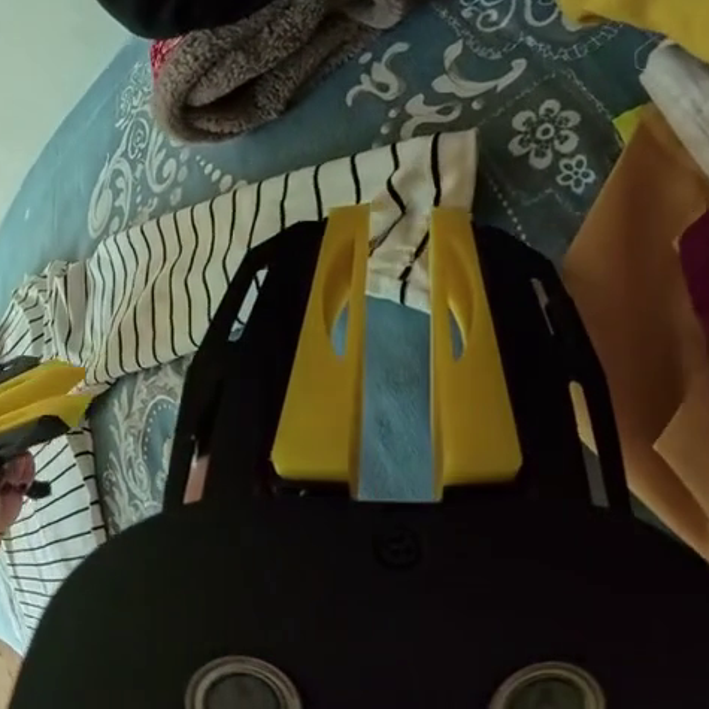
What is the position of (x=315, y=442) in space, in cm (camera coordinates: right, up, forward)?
(-0.6, -1.5, 7.1)

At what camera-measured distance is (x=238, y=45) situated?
9.11 inches

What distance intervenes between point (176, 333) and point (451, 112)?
28.1 cm

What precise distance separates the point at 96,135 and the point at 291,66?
0.474m

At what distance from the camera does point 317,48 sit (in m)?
0.260

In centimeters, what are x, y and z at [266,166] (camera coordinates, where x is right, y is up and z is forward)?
(-7.8, 15.4, 32.6)

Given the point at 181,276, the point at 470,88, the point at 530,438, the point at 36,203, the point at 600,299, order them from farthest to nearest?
the point at 36,203
the point at 181,276
the point at 470,88
the point at 600,299
the point at 530,438

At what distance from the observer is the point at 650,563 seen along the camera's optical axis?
0.158 feet

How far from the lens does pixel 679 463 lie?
0.138 metres

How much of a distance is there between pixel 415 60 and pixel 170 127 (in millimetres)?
203

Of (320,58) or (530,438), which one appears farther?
(320,58)

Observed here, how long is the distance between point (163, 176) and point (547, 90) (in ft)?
1.327

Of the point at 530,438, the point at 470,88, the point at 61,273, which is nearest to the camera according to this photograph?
the point at 530,438

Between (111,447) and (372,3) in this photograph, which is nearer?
(372,3)

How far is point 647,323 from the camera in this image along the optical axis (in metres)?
0.151

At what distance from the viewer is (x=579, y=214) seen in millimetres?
188

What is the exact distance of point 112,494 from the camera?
0.428 metres

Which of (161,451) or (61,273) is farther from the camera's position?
(61,273)

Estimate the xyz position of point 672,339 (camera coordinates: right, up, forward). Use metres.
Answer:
(0.131, -0.003, 0.146)

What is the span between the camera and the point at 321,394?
76 millimetres

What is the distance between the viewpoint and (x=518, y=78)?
0.665 ft

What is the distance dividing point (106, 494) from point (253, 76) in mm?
457

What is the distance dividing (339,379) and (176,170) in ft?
1.391
